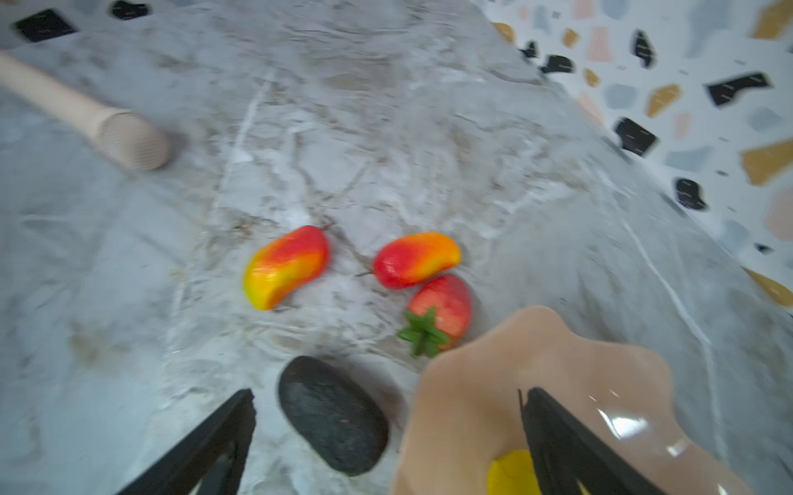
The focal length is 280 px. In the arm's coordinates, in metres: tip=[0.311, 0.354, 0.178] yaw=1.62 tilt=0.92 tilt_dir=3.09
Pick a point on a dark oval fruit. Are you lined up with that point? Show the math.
Dark oval fruit: at (331, 411)
Going straight down, the gripper lands at: (370, 395)
Error right in the image: about -0.028 m
Error up in the image: about -0.010 m
Image right, in the arm's axes = (cos(yaw), sin(yaw)) = (cos(1.62), sin(1.62)) = (-0.049, 0.999)
Image up, in the arm's axes = (-sin(yaw), cos(yaw)) = (-0.999, -0.049)
Move = error right * image right + error up * image up = -0.028 * (-0.049, 0.999) + (-0.010) * (-0.999, -0.049) = (0.011, -0.027) m
New position = tip + move = (0.311, 0.354) + (0.011, -0.027) = (0.322, 0.327) m
Length of the move = sqrt(0.011^2 + (-0.027)^2) = 0.029 m
Lined up (within 0.02 m)? 0.029 >= 0.02, so no
